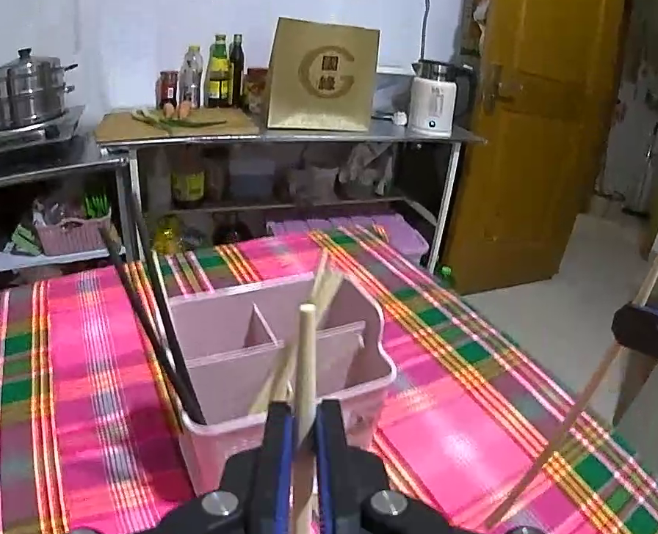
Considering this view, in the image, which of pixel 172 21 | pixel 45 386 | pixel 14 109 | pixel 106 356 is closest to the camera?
pixel 45 386

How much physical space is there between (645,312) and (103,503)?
375mm

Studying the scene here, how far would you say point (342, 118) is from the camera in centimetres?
125.3

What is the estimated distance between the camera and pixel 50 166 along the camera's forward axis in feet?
3.187

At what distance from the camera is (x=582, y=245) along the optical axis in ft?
8.613

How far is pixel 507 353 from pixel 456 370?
0.079 metres

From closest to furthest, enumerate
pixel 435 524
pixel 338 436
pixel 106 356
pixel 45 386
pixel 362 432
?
1. pixel 435 524
2. pixel 338 436
3. pixel 362 432
4. pixel 45 386
5. pixel 106 356

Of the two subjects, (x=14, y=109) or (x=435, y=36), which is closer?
(x=14, y=109)

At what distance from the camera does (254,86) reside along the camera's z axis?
1467mm

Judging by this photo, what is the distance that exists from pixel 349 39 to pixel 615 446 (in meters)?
1.116

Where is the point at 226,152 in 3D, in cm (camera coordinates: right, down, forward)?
(-34.8, -39.9, 149.5)

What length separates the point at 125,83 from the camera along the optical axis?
1.350 metres

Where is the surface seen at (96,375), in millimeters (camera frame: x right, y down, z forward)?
(-234, 108, 402)

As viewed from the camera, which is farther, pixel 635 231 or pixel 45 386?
pixel 635 231

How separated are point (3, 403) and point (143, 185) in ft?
3.833

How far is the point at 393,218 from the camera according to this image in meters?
1.742

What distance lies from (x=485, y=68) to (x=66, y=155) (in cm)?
134.7

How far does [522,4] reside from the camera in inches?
51.48

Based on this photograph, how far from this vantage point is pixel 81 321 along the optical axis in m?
0.471

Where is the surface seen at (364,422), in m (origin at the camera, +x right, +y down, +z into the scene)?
(0.027, 0.111, 0.312)

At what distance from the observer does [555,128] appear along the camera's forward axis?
1664mm

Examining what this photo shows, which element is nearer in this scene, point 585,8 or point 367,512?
point 367,512

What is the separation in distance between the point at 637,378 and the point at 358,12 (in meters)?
1.832
